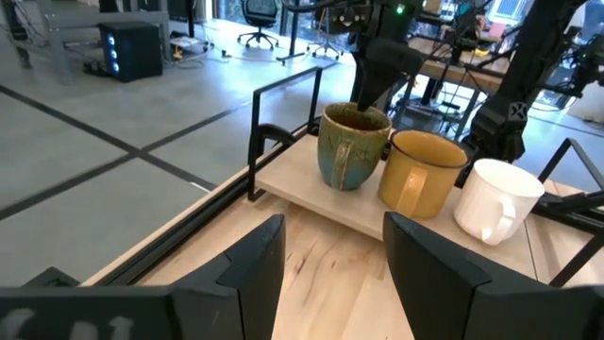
Q: What's the horizontal offset of the handle at (x=341, y=163) from the tool tip in this view?
A: right: 0.039 meters
Q: Still short of the white mug after the jaws advance 0.6 meters straight ahead? Answer yes or no.
A: no
Q: Give me the side offset to the white mug, measured from the fingertips.
A: right: 0.228 meters
